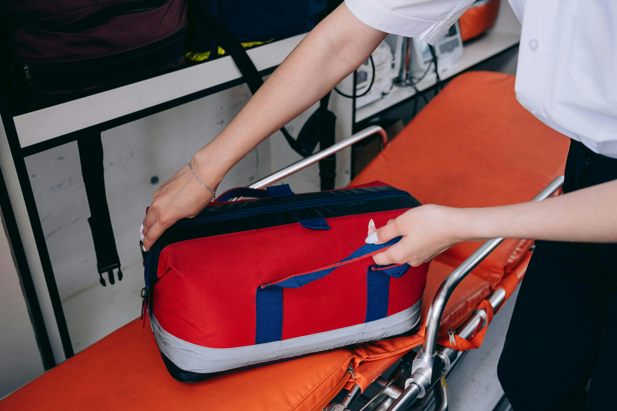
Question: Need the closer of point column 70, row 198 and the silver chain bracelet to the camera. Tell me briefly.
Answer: Going with the silver chain bracelet.

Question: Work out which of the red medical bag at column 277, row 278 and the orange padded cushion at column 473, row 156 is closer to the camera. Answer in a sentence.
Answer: It's the red medical bag.

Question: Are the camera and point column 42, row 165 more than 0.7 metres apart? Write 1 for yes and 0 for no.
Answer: 1

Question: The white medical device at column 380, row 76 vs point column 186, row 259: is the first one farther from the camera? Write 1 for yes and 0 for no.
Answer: 1

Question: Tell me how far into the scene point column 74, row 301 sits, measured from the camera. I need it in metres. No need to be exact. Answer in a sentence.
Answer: Point column 74, row 301 sits about 1.4 metres away.

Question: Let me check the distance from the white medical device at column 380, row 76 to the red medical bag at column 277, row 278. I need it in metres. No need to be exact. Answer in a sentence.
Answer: That's roughly 0.8 metres.

